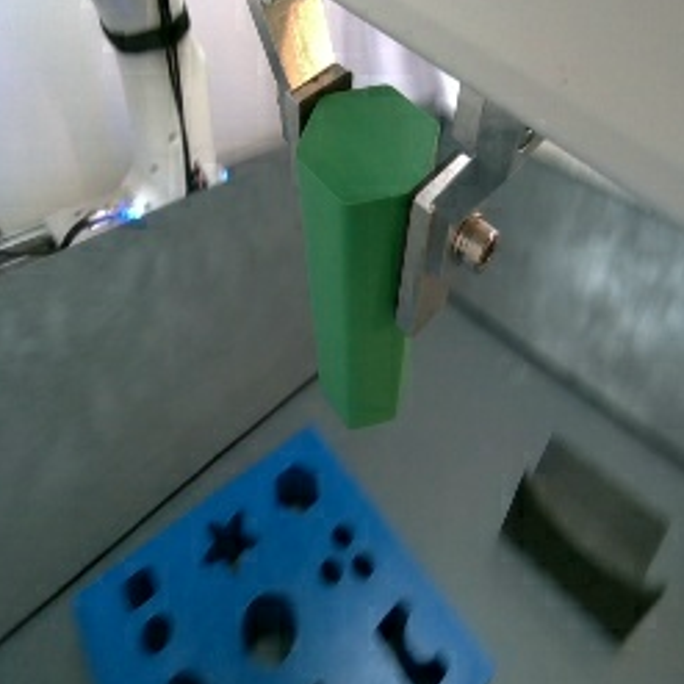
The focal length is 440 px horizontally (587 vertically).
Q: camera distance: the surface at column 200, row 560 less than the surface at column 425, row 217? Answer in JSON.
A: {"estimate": false}
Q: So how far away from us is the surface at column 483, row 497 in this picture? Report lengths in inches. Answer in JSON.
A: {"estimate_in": 18.3}
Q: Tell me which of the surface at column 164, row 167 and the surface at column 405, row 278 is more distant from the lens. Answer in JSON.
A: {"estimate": "surface at column 164, row 167"}
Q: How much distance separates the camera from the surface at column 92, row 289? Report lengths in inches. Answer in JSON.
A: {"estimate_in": 15.9}
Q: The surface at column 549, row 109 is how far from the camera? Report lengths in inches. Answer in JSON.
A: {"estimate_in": 2.8}
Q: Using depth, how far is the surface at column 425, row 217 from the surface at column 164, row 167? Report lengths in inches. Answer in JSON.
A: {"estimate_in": 21.7}
